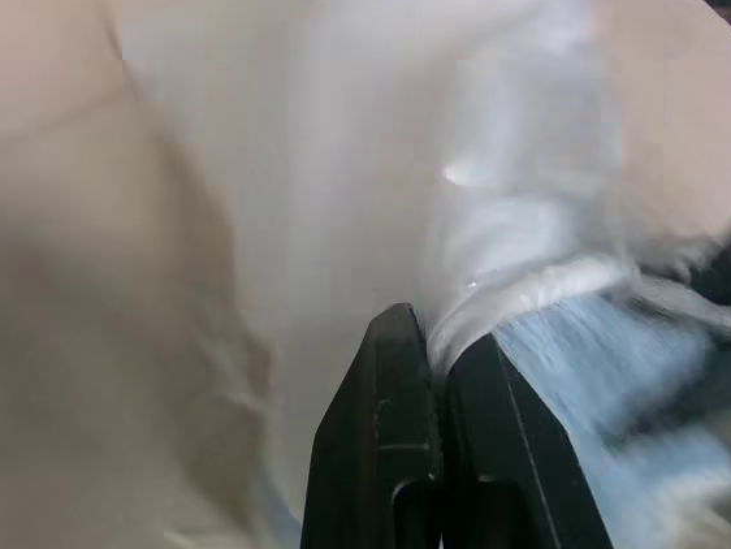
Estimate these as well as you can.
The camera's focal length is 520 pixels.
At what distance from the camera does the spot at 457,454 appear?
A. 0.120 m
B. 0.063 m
B
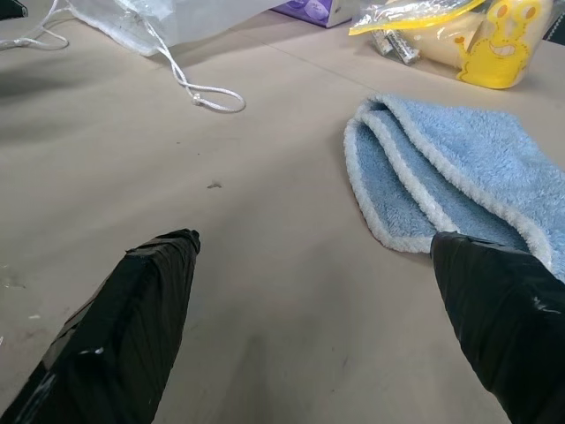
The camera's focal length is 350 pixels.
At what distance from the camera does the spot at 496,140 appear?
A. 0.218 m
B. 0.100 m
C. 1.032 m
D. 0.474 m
A
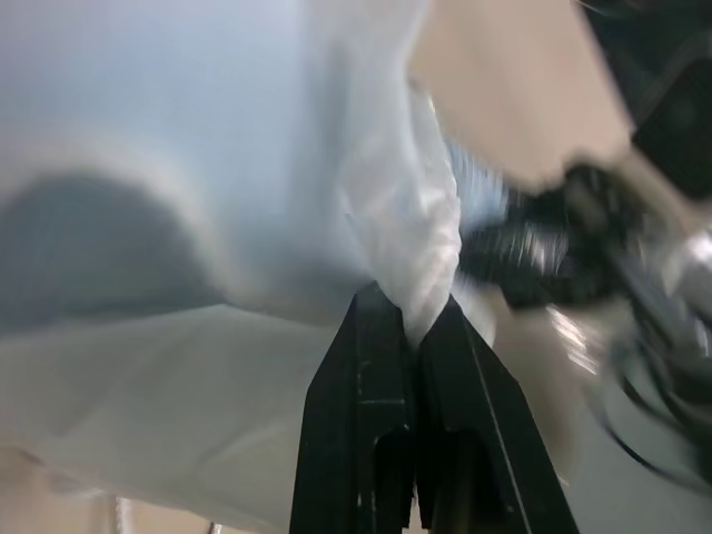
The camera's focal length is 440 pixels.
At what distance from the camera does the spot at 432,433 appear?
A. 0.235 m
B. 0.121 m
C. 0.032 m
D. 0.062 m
D
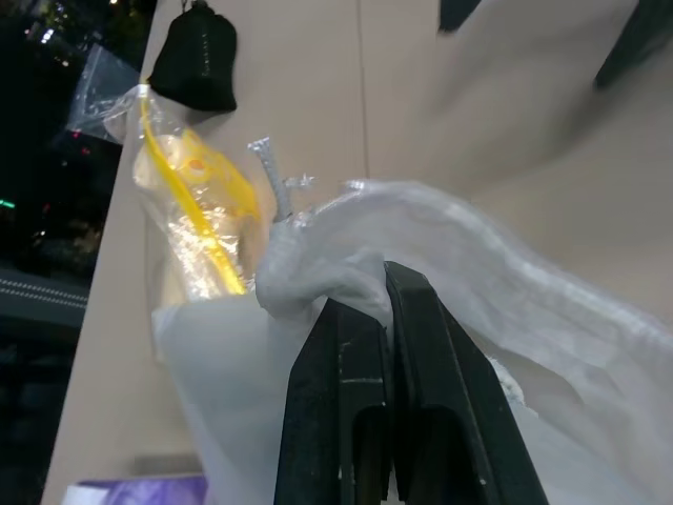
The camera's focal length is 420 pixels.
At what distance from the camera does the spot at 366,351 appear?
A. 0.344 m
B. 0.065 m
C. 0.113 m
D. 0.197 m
B
